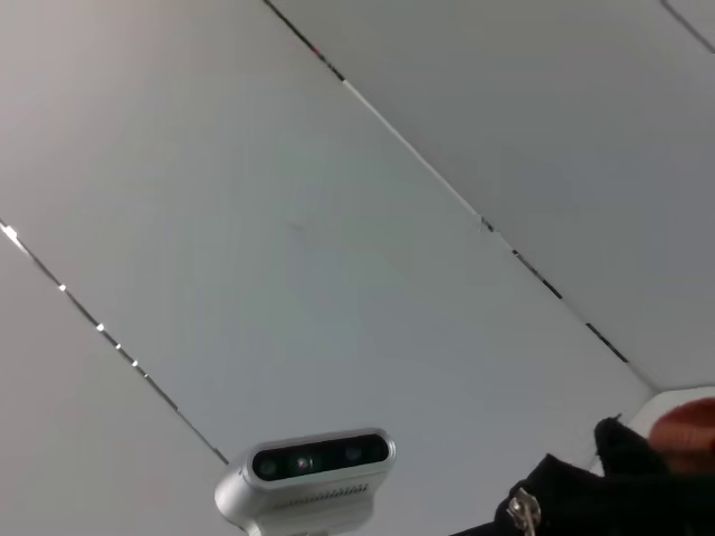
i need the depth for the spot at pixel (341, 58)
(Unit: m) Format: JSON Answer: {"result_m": 0.796}
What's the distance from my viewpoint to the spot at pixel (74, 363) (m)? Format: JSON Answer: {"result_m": 0.728}
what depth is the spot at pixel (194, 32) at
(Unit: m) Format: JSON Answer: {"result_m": 0.809}
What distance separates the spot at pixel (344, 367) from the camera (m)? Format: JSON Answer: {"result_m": 0.764}
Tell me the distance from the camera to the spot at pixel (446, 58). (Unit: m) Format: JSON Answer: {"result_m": 0.650}
